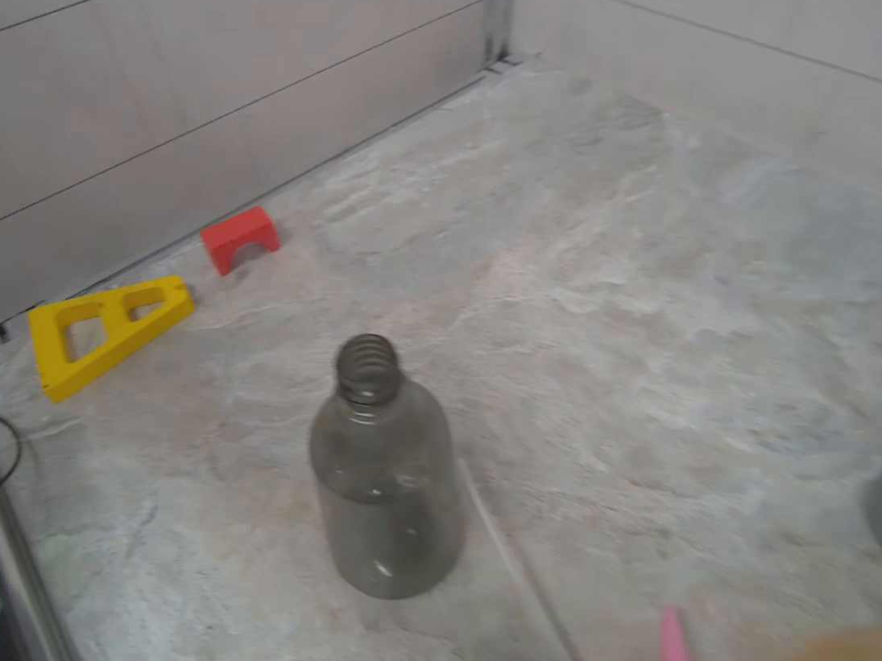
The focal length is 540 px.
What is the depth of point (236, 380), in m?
0.422
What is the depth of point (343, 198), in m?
0.547
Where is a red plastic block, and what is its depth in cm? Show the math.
Position in the image: (246, 228)
Edges: (209, 254), (273, 224)
Span in the image = √((273 - 209)² + (254 - 224)²) = 71 px
Physical span ≈ 6.0 cm
Depth = focal length × physical span / span in the image = 540 × 6.0 / 71 = 45.6 cm
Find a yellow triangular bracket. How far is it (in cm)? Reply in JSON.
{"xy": [64, 375], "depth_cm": 41.8}
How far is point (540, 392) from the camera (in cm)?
39.5
